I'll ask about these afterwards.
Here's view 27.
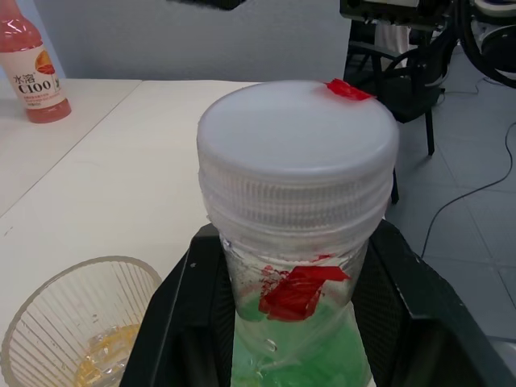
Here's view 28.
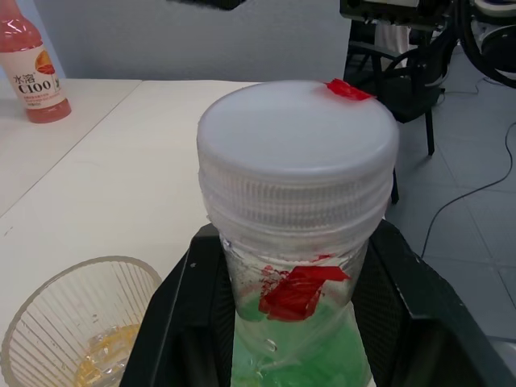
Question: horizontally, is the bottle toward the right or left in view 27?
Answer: left

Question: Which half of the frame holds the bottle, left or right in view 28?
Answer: left

